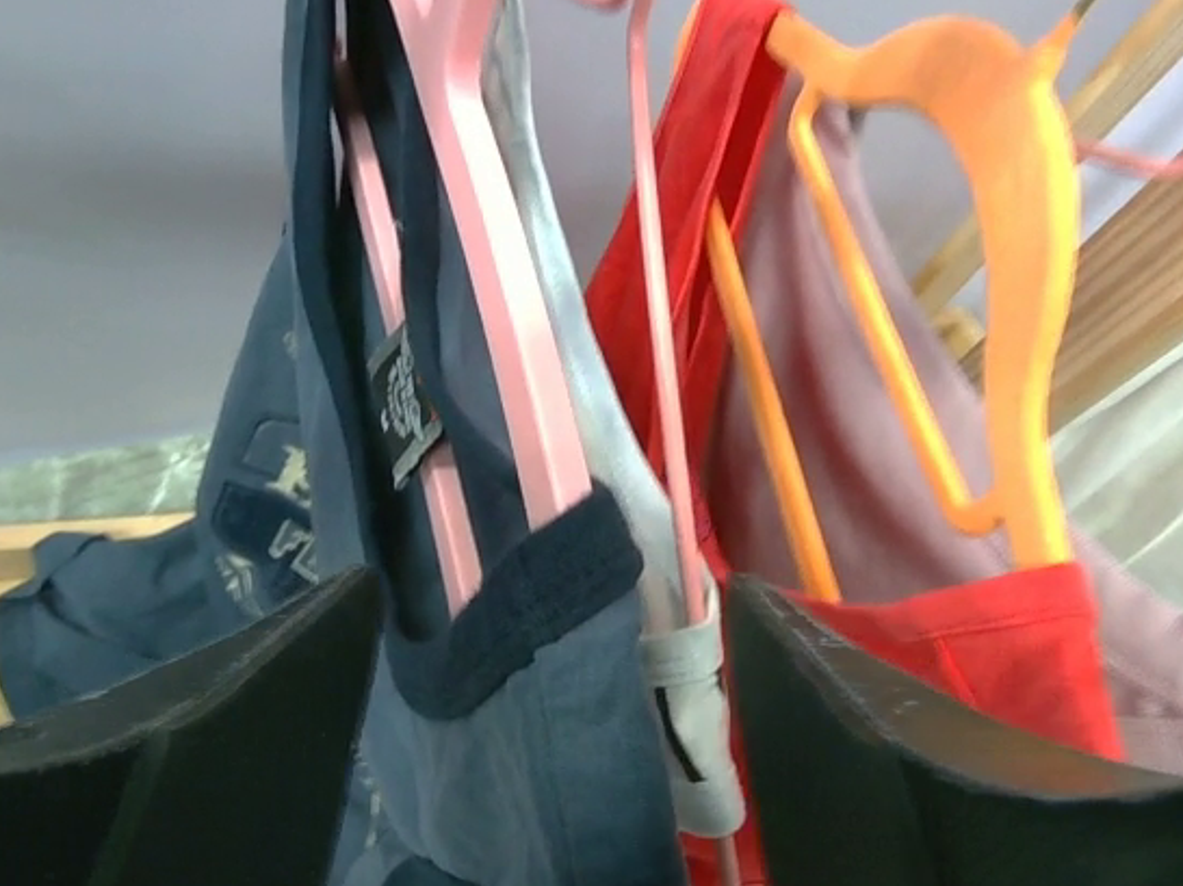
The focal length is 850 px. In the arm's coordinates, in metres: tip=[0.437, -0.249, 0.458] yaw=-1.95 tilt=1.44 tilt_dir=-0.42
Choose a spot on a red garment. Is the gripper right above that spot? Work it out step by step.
Red garment: at (1004, 642)
Where the gripper would land: (550, 591)
Error right in the picture ≈ 0.097 m
Error up in the picture ≈ 0.003 m
Picture right, in the arm's axes = (cos(yaw), sin(yaw)) = (cos(-1.95), sin(-1.95)) = (-0.370, -0.929)
Picture up, in the arm's axes = (-sin(yaw), cos(yaw)) = (0.929, -0.370)
Move = error right × picture right + error up × picture up = 0.097 × (-0.370, -0.929) + 0.003 × (0.929, -0.370) = (-0.033, -0.091) m
Goal = tip + move = (0.437, -0.249) + (-0.033, -0.091) = (0.404, -0.340) m
Length of the move = √((-0.033)² + (-0.091)²) = 0.097 m
Lined up (within 0.02 m)? 0.097 ≥ 0.02, so no
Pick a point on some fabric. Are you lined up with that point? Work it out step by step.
Fabric: at (512, 757)
Where the gripper would land: (550, 591)
Error right in the picture ≈ -0.004 m
Error up in the picture ≈ -0.027 m
Picture right, in the arm's axes = (cos(yaw), sin(yaw)) = (cos(-1.95), sin(-1.95)) = (-0.370, -0.929)
Picture up, in the arm's axes = (-sin(yaw), cos(yaw)) = (0.929, -0.370)
Move = error right × picture right + error up × picture up = -0.004 × (-0.370, -0.929) + (-0.027) × (0.929, -0.370) = (-0.024, 0.014) m
Goal = tip + move = (0.437, -0.249) + (-0.024, 0.014) = (0.413, -0.235) m
Length of the move = √((-0.024)² + 0.014²) = 0.028 m
Lined up (within 0.02 m)? 0.028 ≥ 0.02, so no
